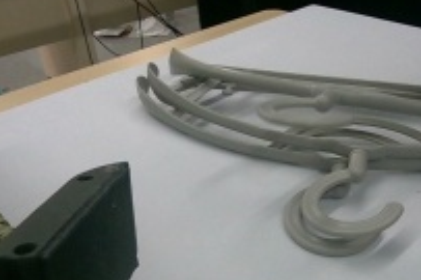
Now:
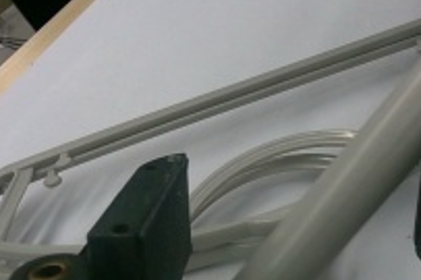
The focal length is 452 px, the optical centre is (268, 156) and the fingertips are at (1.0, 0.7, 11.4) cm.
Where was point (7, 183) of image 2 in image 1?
[200, 83]
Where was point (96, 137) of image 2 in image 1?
[261, 79]
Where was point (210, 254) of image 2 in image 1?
[299, 153]
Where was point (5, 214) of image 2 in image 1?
[194, 96]
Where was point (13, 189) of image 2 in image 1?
[203, 87]
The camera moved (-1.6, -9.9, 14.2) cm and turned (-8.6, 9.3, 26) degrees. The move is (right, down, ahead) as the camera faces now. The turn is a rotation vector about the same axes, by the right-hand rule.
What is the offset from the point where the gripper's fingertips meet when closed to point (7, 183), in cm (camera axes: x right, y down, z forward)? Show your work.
Same point in image 1: (200, 83)
Lens distortion: small
Corrected for the turn = (200, 83) rotated by (8.6, -9.3, -26) degrees = (78, 66)
Parallax in y = 66 − 183 = -117 px
Pixels from centre = 66 − 156 = -90 px
Depth = (focal length × move down − pixels from centre × move ahead) ÷ parallax = (452 × (-9.9) − (-90) × 14.2) ÷ (-117) = (-4474.8 − (-1278)) ÷ (-117) = -3196.8 ÷ (-117) = 27.3 cm
Right of the camera ≈ -15.9 cm
Down from the camera ≈ 1.7 cm
From the fingertips = (right, down, depth) − fingertips = (-15.9, 1.7, 27.3) − (1.0, 0.7, 11.4) = (-16.9, 1.0, 15.9) cm
Between the fingers? no
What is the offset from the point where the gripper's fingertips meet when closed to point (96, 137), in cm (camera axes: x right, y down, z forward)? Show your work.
Same point in image 1: (261, 79)
Lens distortion: small
Corrected for the turn = (261, 79) rotated by (8.6, -9.3, -26) degrees = (136, 35)
Parallax in y = 35 − 137 = -102 px
Pixels from centre = 35 − 156 = -121 px
Depth = (focal length × move down − pixels from centre × move ahead) ÷ parallax = (452 × (-9.9) − (-121) × 14.2) ÷ (-102) = (-4474.8 − (-1718.2)) ÷ (-102) = -2756.6 ÷ (-102) = 27.0 cm
Right of the camera = (x − centre x) × depth ÷ focal length = (96 − 268) × 27.0 ÷ 452 = -10.3 cm
Down from the camera = (y − centre y) × depth ÷ focal length = (137 − 156) × 27.0 ÷ 452 = -1.1 cm
From the fingertips = (right, down, depth) − fingertips = (-10.3, -1.1, 27.0) − (1.0, 0.7, 11.4) = (-11.3, -1.8, 15.6) cm
Between the fingers? no
